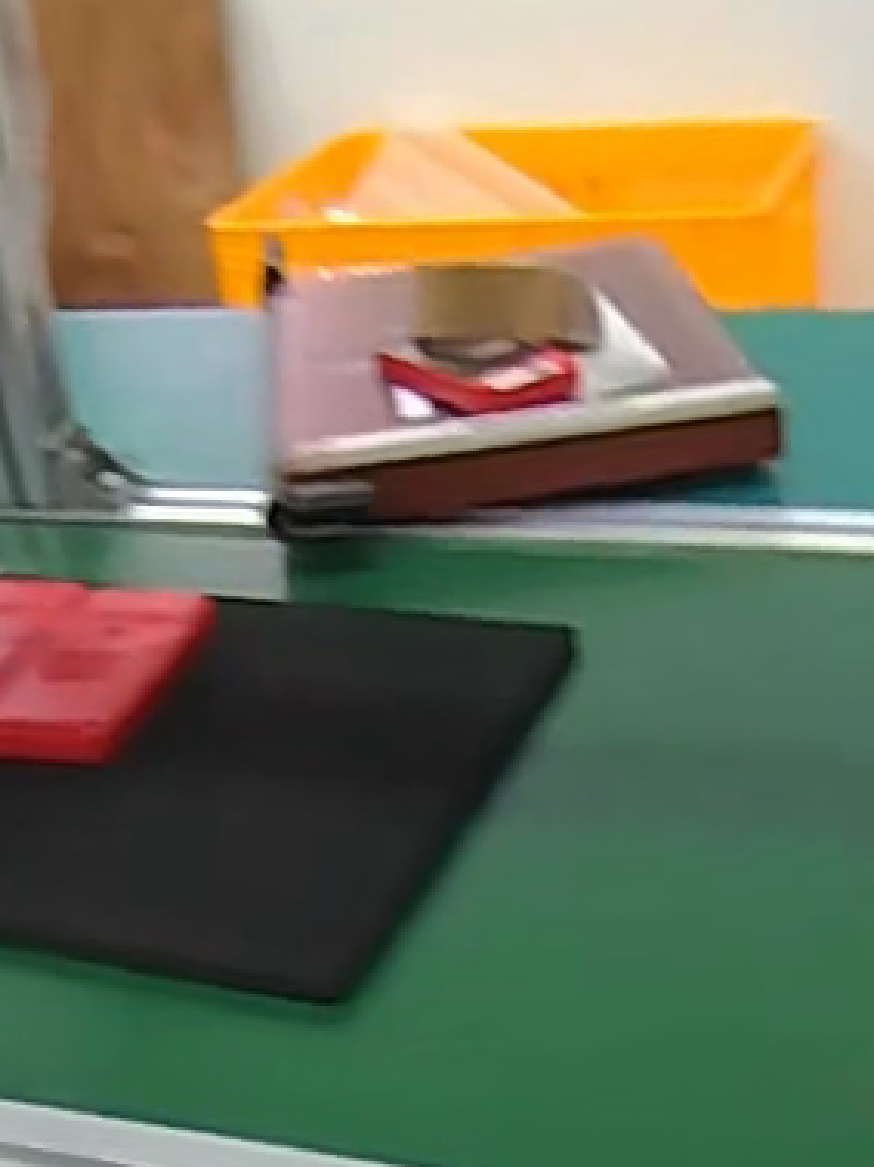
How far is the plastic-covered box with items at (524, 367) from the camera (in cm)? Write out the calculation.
Opposite edges: (268, 406), (780, 393)
Physical span: about 29.1 cm
Span in pixels = sqrt((780 - 268)^2 + (406 - 393)^2) = 512 px
Focal length: about 1760 px
Depth = focal length * physical span / span in pixels = 1760 * 29.1 / 512 = 100.0 cm
